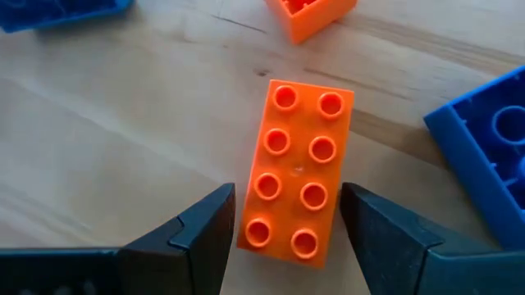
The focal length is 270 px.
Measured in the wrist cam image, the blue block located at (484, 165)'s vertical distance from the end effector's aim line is 2.2cm up.
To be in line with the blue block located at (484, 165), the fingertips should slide 5.7cm right.
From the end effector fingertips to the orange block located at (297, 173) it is 2.0cm.
